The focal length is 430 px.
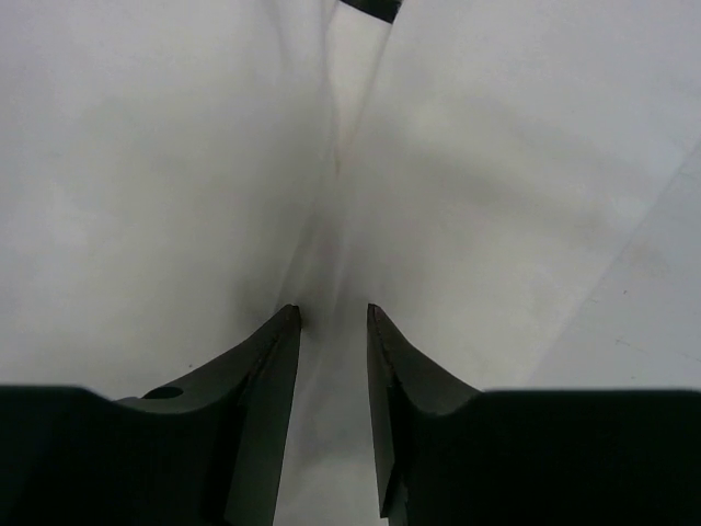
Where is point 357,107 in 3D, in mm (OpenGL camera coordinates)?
(2, 49, -131)

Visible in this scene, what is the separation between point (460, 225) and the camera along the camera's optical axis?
0.14m

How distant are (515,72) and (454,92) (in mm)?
19

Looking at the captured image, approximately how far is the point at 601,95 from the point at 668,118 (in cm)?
2.4

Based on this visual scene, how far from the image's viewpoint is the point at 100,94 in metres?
0.13

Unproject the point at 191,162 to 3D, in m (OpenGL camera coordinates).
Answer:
(-0.051, 0.034, -0.136)

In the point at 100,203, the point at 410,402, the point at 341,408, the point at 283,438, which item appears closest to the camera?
the point at 410,402

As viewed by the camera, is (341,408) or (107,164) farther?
(341,408)

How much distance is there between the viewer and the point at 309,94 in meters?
0.13

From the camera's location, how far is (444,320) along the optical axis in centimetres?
15.8

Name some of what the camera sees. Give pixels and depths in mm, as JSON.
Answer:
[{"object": "long white t-shirt", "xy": [164, 164], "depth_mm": 136}]

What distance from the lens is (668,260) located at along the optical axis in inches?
5.94

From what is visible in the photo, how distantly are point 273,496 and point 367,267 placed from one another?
76 millimetres

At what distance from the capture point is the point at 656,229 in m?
0.15

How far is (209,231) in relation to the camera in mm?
144

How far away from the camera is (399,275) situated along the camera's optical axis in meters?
0.15

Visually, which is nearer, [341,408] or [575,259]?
[575,259]
